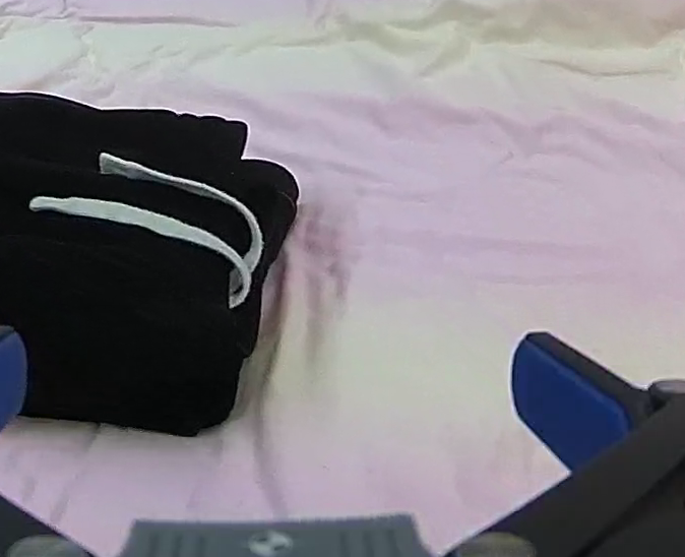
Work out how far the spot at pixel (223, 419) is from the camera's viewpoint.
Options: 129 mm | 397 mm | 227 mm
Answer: 397 mm
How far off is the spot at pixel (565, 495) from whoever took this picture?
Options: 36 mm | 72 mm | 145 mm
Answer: 72 mm
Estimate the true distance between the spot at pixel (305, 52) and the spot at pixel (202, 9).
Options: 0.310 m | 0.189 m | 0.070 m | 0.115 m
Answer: 0.189 m
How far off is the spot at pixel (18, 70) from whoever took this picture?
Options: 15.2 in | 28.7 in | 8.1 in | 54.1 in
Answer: 28.7 in
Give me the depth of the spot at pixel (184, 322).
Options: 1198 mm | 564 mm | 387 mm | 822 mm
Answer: 387 mm
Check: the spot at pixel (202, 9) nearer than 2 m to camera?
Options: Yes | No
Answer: Yes
